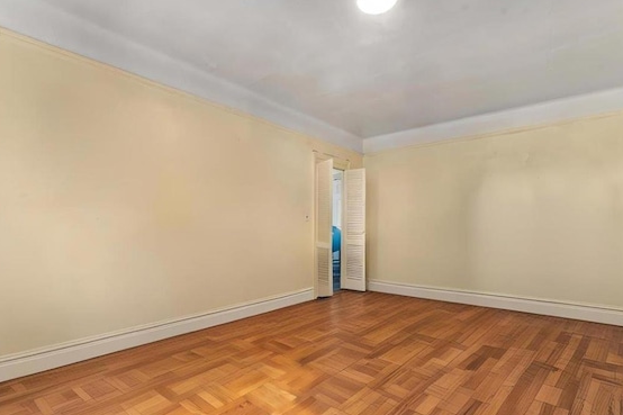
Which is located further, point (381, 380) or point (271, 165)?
point (271, 165)

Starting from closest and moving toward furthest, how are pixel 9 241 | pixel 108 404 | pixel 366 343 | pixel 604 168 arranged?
1. pixel 108 404
2. pixel 9 241
3. pixel 366 343
4. pixel 604 168

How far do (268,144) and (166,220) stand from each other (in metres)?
1.52

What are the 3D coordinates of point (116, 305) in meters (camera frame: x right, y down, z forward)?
(-1.56, 0.79, 2.57)

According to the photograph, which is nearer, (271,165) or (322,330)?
(322,330)

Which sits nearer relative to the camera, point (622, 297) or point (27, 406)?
point (27, 406)

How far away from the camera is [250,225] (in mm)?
3617

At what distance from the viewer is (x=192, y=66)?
3.07 meters

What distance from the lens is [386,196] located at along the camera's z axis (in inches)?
196

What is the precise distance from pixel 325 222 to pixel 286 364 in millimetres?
2448

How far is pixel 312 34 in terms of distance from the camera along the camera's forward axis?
2495mm

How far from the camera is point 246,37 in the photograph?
8.46 feet

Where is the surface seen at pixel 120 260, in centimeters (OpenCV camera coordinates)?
(-154, 44, 261)

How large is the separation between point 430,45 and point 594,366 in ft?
9.11

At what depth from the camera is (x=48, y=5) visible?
232 centimetres

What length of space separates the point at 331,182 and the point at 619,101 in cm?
336

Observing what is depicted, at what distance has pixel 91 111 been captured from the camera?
254 centimetres

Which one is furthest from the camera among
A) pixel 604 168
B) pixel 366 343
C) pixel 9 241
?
pixel 604 168

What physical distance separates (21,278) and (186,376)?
1274mm

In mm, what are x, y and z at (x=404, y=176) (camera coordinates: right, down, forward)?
(1459, -483, 4790)

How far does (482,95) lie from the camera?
3473mm

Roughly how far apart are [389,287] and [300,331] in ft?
7.44

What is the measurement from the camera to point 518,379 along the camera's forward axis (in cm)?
195
